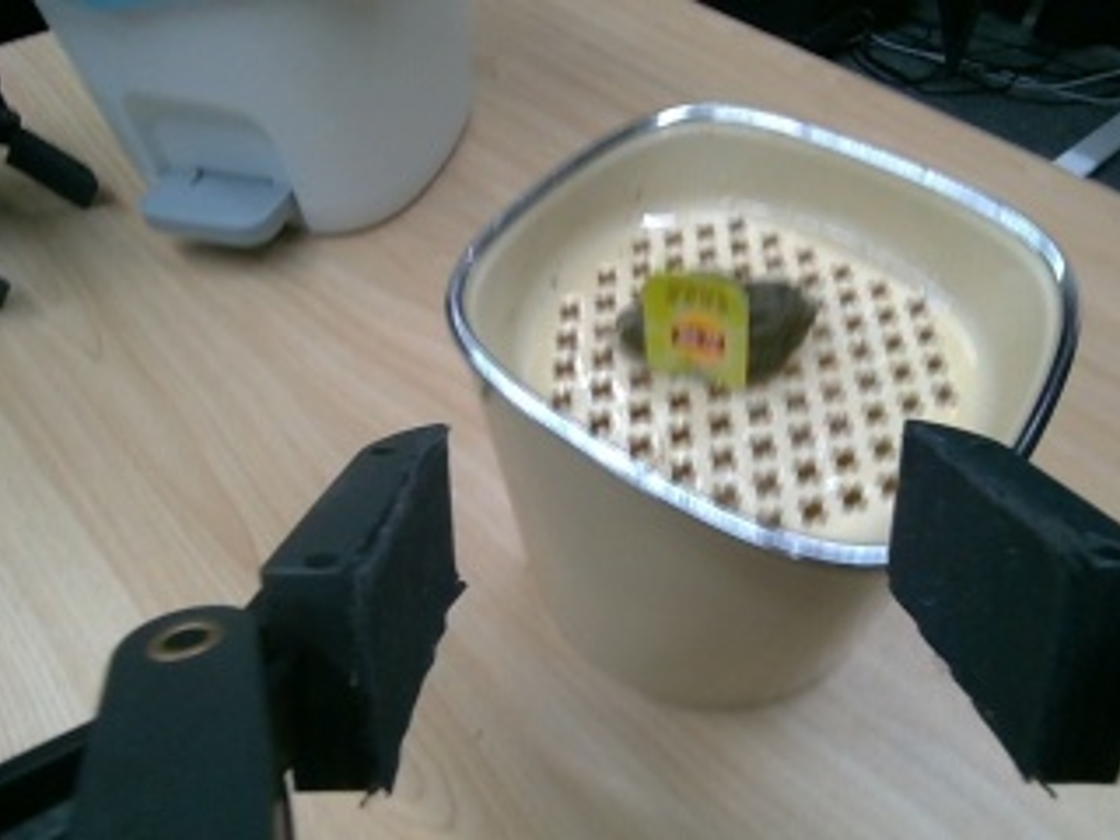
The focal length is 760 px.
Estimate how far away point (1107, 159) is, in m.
1.606
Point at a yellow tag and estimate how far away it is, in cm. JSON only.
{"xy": [694, 306], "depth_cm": 19.1}
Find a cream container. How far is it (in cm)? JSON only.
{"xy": [729, 540], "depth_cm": 16.5}
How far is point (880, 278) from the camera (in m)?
0.234
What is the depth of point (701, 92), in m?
0.495
